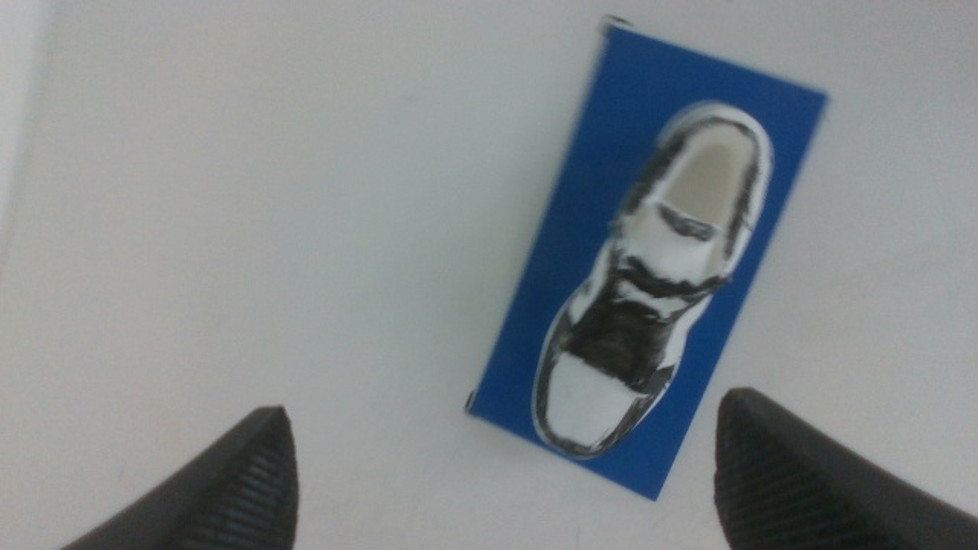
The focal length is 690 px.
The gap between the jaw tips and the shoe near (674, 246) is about 16.0 centimeters.
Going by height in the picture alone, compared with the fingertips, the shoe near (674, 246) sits higher.
